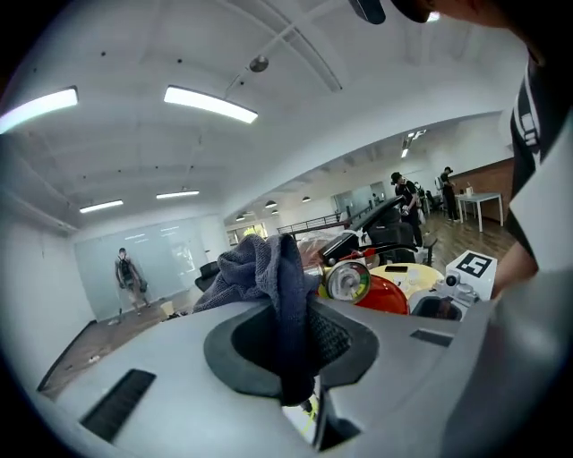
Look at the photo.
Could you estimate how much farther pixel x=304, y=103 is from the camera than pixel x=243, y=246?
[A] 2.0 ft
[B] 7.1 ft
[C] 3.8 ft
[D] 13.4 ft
[B]
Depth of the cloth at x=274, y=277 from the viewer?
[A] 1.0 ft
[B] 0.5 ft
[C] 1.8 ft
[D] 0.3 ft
[D]
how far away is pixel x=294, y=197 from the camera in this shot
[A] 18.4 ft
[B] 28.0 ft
[A]
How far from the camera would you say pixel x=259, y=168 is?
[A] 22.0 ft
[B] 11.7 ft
[B]
